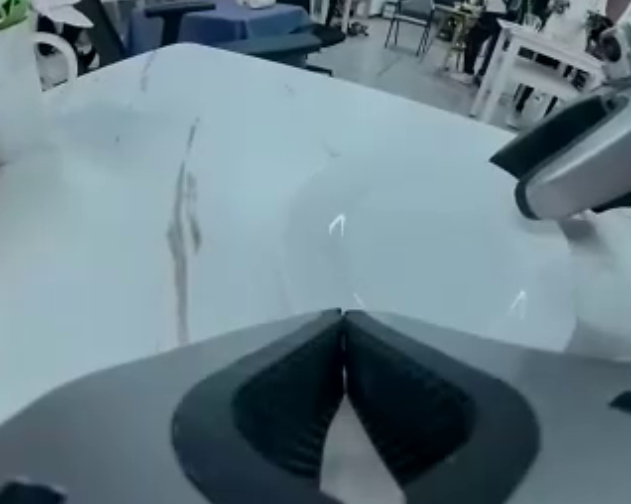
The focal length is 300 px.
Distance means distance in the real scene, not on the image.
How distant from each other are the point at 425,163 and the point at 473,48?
3.342 m

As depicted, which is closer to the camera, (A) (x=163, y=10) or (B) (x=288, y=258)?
(B) (x=288, y=258)

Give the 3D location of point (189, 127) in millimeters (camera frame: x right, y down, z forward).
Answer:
(-105, -95, 218)

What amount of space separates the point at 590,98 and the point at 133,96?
38.6 centimetres

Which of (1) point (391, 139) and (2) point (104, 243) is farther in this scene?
(1) point (391, 139)

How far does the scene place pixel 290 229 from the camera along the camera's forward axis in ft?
0.547

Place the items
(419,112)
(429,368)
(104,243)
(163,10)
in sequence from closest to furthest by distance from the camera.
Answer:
(429,368) → (104,243) → (419,112) → (163,10)

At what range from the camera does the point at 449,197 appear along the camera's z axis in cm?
19.7

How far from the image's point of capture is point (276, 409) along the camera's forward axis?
8.7cm

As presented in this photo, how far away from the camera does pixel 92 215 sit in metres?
0.156

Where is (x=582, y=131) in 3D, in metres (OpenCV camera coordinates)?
(0.183, -0.070, 0.147)

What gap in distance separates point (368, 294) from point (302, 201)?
0.231 feet

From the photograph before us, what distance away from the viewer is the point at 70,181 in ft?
0.551

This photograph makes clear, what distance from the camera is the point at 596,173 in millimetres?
104

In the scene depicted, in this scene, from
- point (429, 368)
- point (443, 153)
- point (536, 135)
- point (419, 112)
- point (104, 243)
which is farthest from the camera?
point (419, 112)

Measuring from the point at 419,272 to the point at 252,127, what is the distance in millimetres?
171

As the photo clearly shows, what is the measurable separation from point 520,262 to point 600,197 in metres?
0.064

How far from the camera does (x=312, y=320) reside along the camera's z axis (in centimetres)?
11.0

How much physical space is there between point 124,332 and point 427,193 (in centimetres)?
19.2

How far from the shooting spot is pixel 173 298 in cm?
13.5

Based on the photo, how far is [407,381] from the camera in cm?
8.5

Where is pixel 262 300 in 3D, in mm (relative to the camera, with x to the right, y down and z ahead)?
(-24, 22, 140)

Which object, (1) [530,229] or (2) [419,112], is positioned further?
(2) [419,112]
